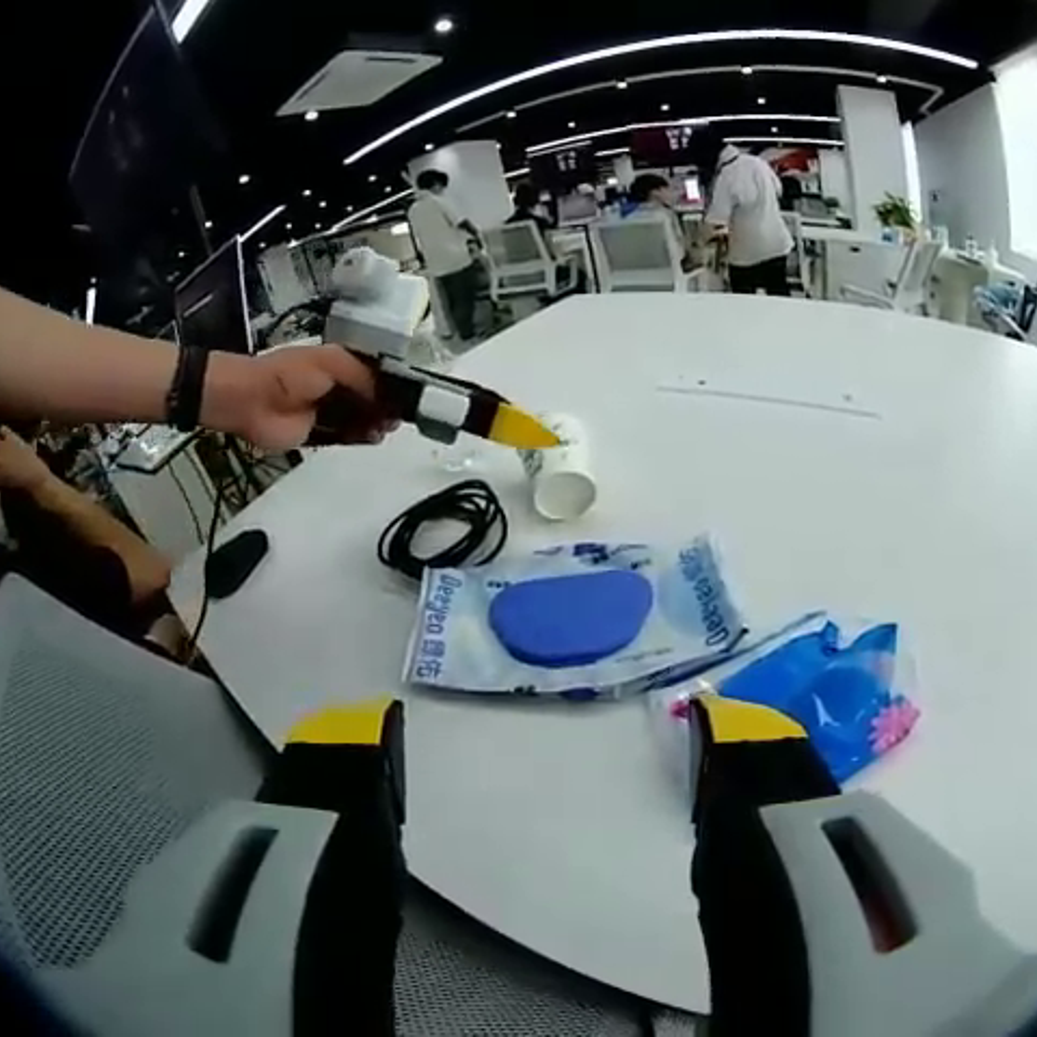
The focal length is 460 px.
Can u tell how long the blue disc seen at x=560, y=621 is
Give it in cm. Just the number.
10.2

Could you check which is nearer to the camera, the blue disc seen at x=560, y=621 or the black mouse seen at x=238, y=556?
blue disc

